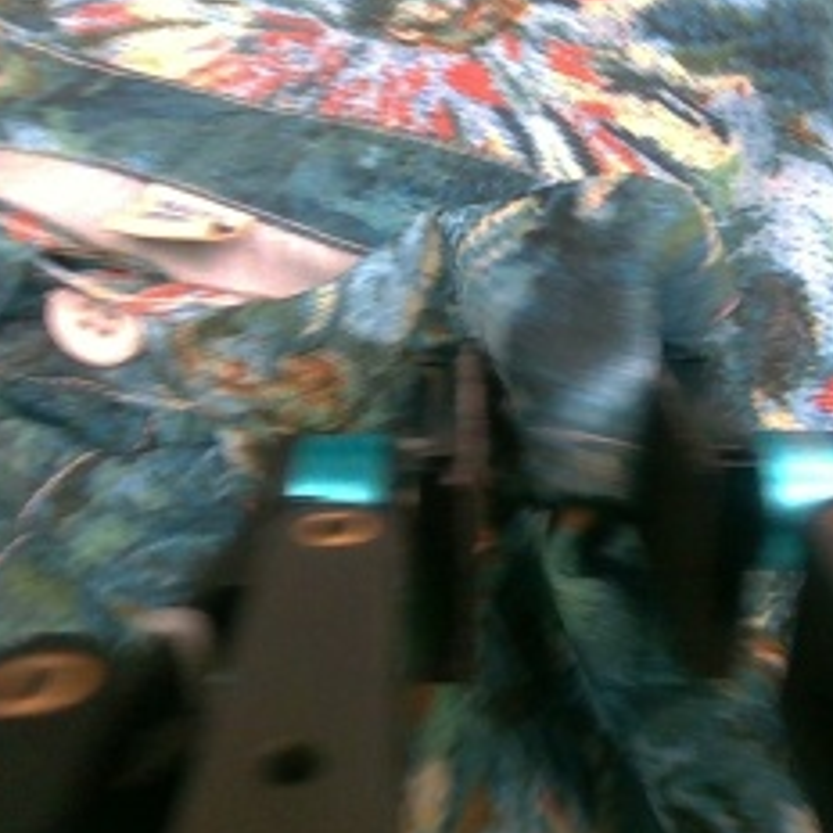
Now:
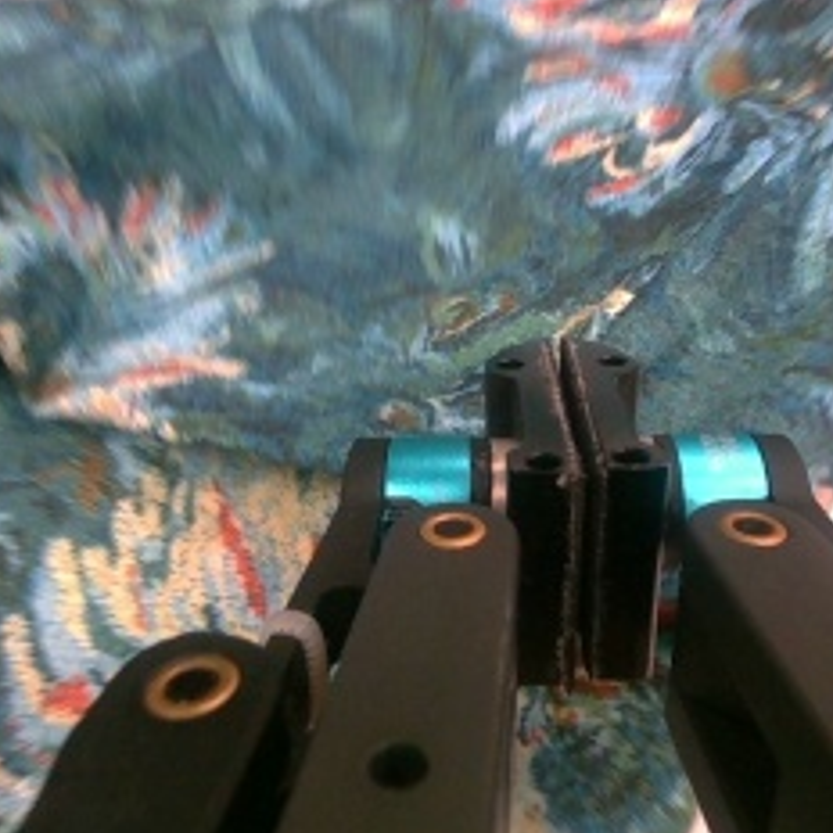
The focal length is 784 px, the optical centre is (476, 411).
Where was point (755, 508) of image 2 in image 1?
on the gripper
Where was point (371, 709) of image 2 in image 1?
on the gripper
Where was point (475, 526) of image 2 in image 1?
on the gripper
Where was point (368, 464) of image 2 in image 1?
on the gripper
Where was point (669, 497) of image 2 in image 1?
on the gripper
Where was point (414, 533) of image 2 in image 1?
on the gripper
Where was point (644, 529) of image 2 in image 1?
on the gripper
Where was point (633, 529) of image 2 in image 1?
on the gripper
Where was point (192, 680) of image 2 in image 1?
on the gripper
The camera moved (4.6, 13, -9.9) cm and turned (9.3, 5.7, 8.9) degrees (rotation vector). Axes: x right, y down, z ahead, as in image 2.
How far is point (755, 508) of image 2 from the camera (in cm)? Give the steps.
Same point in image 1: it moves with the camera, so can't triangulate
Depth by eye ≈ 7.6 cm
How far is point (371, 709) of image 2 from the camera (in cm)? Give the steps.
Same point in image 1: it moves with the camera, so can't triangulate
Depth by eye ≈ 5.3 cm
